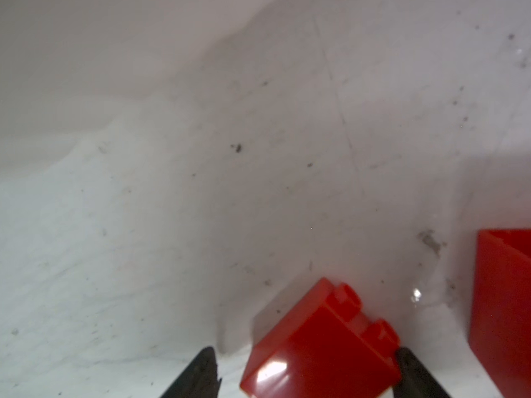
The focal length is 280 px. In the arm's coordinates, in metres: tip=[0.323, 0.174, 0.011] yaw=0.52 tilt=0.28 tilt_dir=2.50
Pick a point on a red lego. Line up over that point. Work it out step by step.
Red lego: at (321, 365)
Where the gripper would land: (296, 362)
Error right in the image ~ 0.008 m
Error up in the image ~ 0.008 m
Image right, in the arm's axes = (cos(yaw), sin(yaw)) = (cos(0.52), sin(0.52)) = (0.868, 0.497)
Image up, in the arm's axes = (-sin(yaw), cos(yaw)) = (-0.497, 0.868)
Move = error right * image right + error up * image up = 0.008 * (0.868, 0.497) + 0.008 * (-0.497, 0.868) = (0.003, 0.011) m
New position = tip + move = (0.323, 0.174) + (0.003, 0.011) = (0.326, 0.185) m
Distance to move = sqrt(0.003**2 + 0.011**2) = 0.011 m
Lined up to begin with (within 0.02 m)? 0.011 < 0.02, so yes
